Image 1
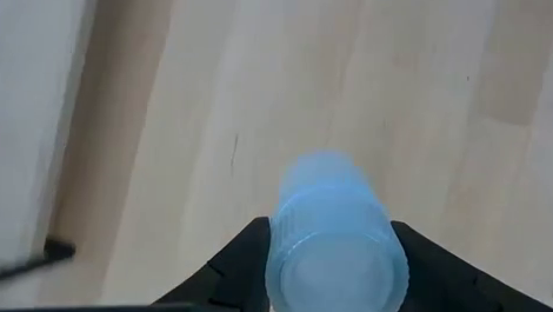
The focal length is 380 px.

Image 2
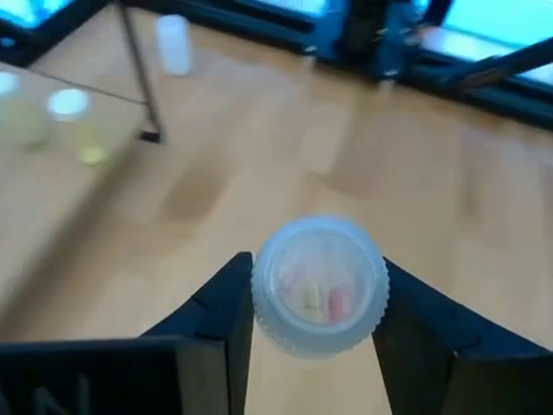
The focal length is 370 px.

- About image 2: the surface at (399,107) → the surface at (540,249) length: 0.228 metres
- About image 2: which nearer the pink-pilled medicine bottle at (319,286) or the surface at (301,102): the pink-pilled medicine bottle at (319,286)
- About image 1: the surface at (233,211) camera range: 0.291 metres
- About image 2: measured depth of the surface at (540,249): 0.369 metres
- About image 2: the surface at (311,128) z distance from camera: 0.437 metres
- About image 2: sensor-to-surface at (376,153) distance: 0.423 metres
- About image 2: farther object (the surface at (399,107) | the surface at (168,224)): the surface at (399,107)
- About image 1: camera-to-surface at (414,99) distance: 0.277 metres
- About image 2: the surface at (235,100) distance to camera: 0.452 metres
